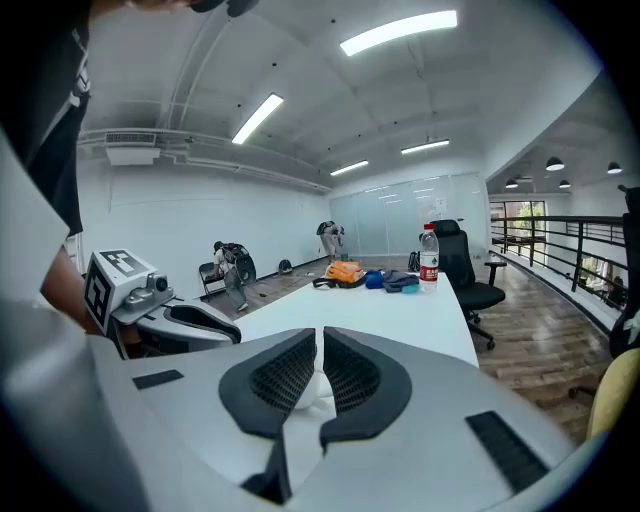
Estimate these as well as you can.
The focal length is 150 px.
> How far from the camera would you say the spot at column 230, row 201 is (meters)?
Looks like 3.314 meters.
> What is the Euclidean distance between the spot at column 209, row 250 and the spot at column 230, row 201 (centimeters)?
Just about 129.1 centimeters.
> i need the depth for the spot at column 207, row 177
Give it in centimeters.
About 286.1 centimeters from the camera.
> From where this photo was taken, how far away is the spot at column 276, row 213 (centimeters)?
The spot at column 276, row 213 sits about 432.5 centimeters away.
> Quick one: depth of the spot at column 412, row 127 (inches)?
112.7 inches.
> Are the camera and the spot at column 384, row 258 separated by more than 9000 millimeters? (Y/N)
N
